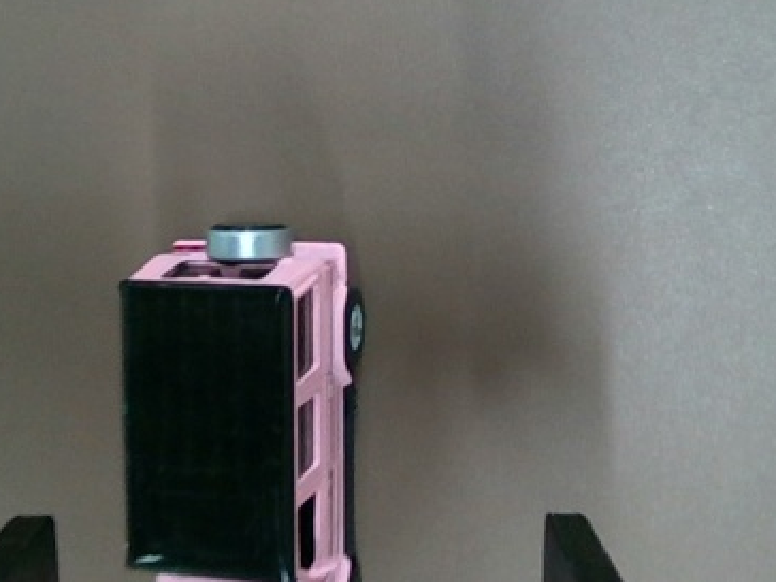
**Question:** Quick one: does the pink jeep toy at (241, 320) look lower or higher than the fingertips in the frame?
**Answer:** In the frame, the pink jeep toy at (241, 320) appears higher than the fingertips.

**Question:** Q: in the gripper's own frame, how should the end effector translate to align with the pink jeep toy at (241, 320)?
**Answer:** You'd go 1.5 centimetres to the left and 3.8 centimetres up.

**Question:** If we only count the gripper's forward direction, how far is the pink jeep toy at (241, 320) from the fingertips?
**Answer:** 2.3 centimetres.

